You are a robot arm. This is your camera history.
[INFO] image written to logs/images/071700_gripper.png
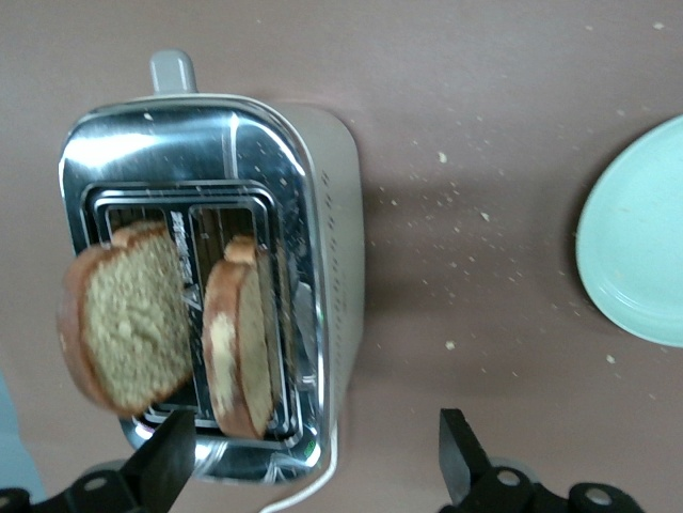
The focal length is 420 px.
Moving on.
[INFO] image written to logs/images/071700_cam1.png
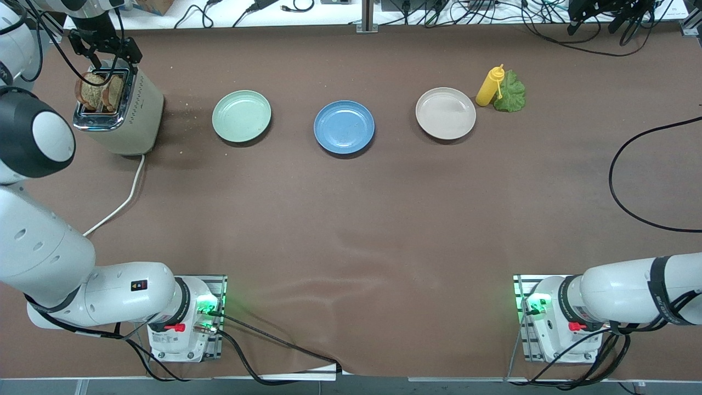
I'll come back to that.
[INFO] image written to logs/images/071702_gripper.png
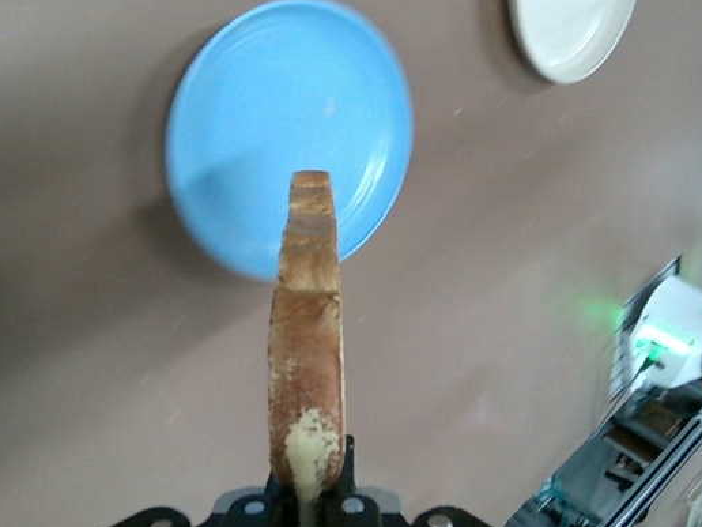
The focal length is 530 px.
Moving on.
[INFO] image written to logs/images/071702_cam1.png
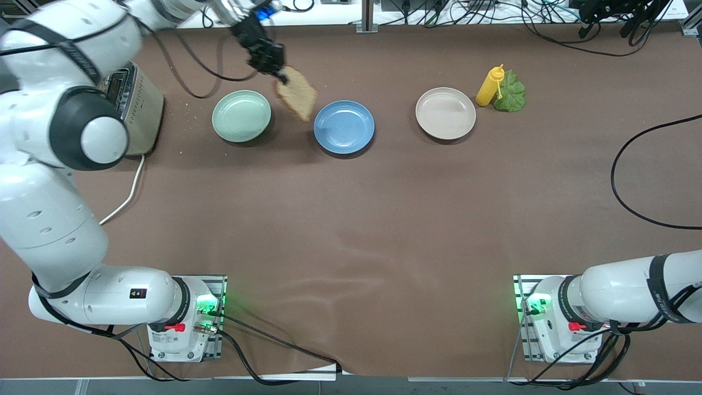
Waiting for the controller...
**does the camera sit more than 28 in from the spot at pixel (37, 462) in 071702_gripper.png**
No

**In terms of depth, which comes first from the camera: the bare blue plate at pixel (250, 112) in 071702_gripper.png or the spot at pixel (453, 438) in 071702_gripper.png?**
The bare blue plate at pixel (250, 112) in 071702_gripper.png

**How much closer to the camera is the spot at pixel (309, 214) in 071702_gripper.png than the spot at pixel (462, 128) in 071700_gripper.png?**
6.8 in

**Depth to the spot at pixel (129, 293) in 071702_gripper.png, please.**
14.3 in

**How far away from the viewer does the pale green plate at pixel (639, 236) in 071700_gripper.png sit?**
13.6 in

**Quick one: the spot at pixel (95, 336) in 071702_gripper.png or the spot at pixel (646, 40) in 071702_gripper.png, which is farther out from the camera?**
The spot at pixel (646, 40) in 071702_gripper.png

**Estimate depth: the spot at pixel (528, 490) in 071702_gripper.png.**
35.5 in

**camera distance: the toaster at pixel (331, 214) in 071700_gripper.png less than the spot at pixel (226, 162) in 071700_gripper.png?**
No

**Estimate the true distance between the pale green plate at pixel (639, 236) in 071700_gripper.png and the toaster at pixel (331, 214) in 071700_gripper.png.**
10.9 in

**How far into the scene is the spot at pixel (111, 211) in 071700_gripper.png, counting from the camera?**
9.1 in

